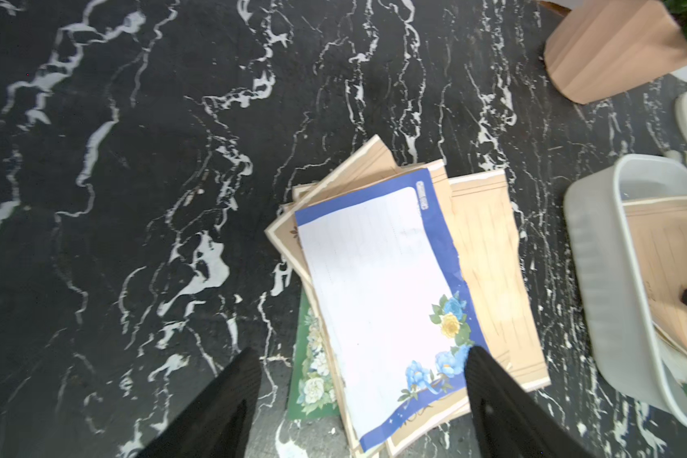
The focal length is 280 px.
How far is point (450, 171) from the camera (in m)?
0.29
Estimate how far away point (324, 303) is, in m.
0.20
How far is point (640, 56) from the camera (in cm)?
29.1
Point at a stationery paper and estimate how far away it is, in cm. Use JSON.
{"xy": [393, 296], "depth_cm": 21.9}
